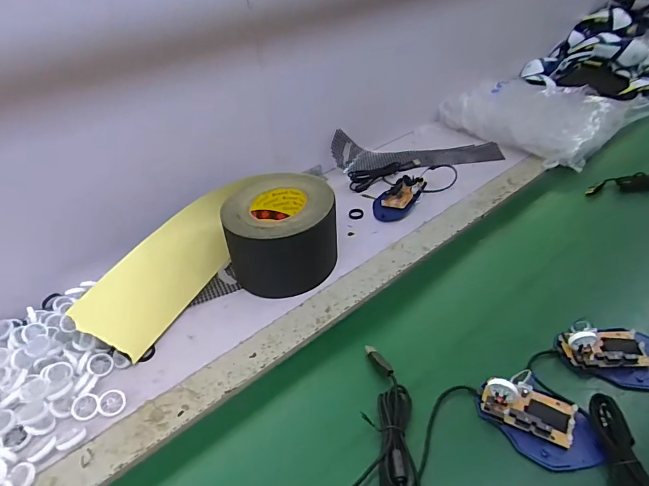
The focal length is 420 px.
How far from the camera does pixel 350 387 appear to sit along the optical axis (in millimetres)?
438

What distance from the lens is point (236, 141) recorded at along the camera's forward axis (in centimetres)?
68.7

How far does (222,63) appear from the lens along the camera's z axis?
1.995 ft

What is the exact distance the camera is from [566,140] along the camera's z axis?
2.603 ft

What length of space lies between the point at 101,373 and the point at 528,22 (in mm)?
1234

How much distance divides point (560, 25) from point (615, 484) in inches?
50.21

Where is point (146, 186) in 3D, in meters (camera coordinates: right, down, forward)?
(-0.265, -0.084, 0.621)

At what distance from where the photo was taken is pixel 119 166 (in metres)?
0.581

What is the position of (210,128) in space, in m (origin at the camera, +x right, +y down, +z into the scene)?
(-0.178, -0.179, 0.649)

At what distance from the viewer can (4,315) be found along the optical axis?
0.537 m

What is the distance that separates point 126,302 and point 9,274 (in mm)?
164

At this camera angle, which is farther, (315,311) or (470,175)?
(470,175)

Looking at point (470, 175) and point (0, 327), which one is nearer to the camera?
point (0, 327)

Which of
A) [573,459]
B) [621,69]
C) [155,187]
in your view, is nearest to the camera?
[573,459]

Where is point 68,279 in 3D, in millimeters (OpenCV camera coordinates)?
(-356, 51, 579)

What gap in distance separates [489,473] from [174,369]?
1.131ft

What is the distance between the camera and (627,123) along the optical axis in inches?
35.05

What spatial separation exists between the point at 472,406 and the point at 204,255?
388 millimetres

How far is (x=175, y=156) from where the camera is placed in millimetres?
635

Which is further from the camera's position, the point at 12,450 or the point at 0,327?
the point at 0,327

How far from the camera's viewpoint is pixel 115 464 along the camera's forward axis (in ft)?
1.308

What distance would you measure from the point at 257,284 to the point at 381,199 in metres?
0.275

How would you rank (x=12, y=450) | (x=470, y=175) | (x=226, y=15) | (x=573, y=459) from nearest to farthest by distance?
(x=573, y=459), (x=12, y=450), (x=226, y=15), (x=470, y=175)
